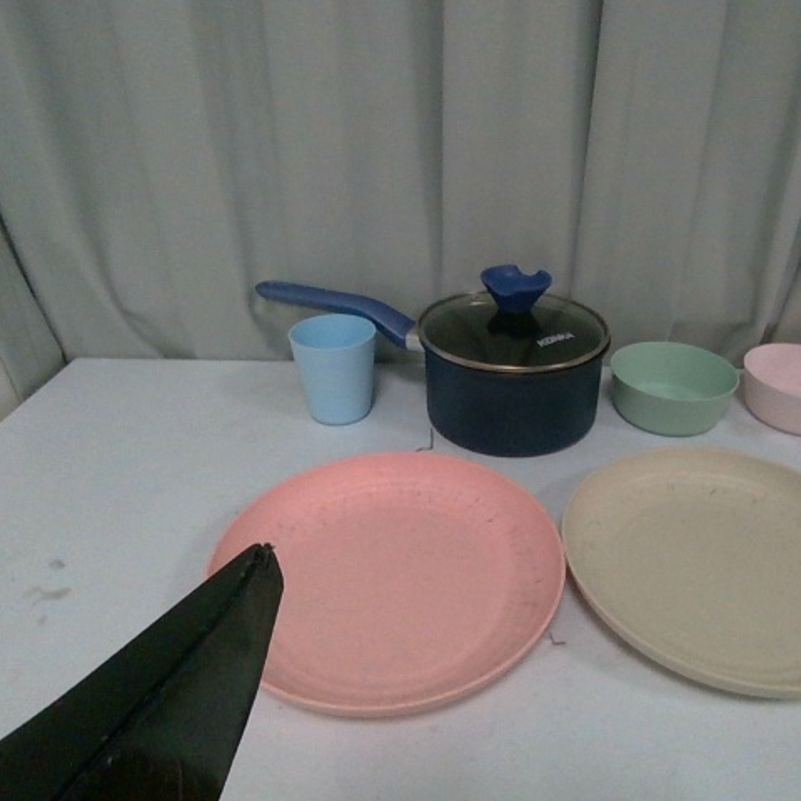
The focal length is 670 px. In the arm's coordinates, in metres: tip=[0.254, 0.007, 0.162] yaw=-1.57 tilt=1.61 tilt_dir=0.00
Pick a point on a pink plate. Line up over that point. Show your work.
Pink plate: pixel (391, 576)
Spot straight below the gripper: below the image
Gap right in the image: about -0.055 m
Gap up in the image: about 0.263 m
Image right, in the arm's axes = (cos(yaw), sin(yaw)) = (cos(-1.57), sin(-1.57)) = (0.001, -1.000)
Image up, in the arm's axes = (-sin(yaw), cos(yaw)) = (1.000, 0.001)
Move = gap right * image right + gap up * image up = -0.055 * (0.001, -1.000) + 0.263 * (1.000, 0.001) = (0.263, 0.055) m
Goal = tip + move = (0.254, 0.007) + (0.263, 0.055) = (0.517, 0.062) m
Distance to move = sqrt(0.263^2 + 0.055^2) = 0.269 m
Lined up to begin with (within 0.02 m)? 0.269 >= 0.02, so no
